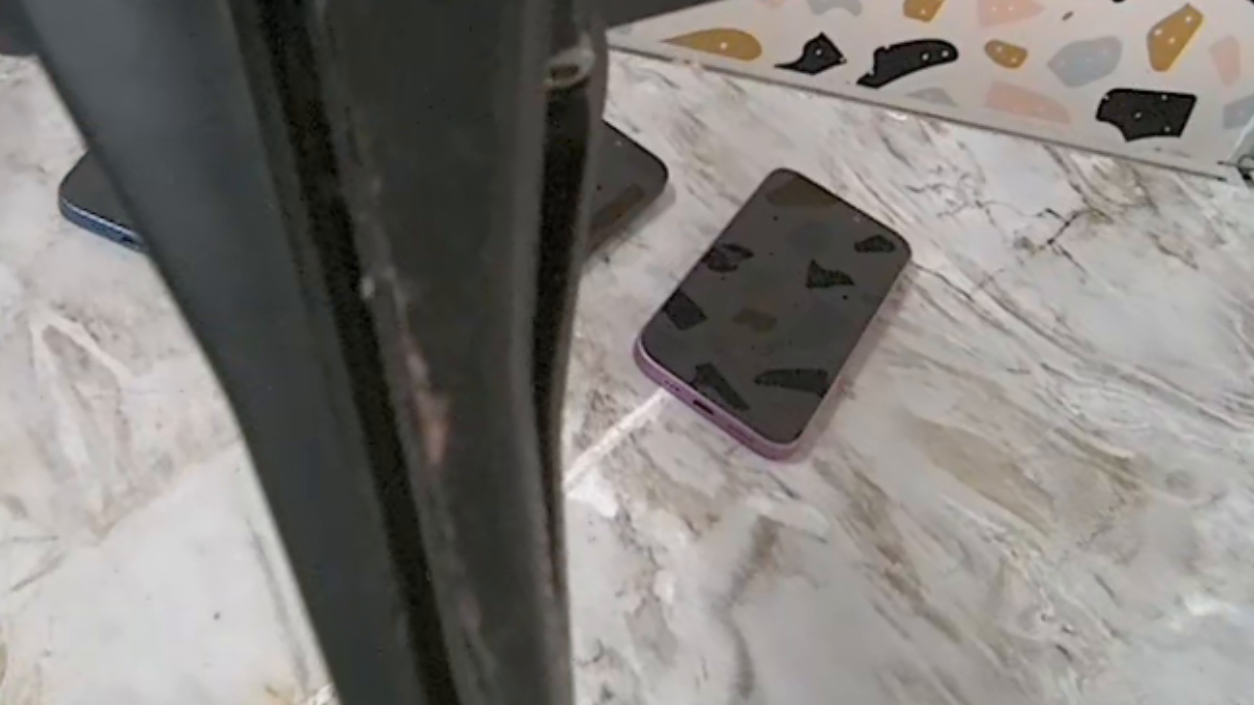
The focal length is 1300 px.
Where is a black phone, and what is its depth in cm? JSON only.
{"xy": [758, 329], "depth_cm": 51.8}
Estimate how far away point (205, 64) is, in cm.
9.0
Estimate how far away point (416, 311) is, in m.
0.090
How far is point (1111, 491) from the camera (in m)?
0.513
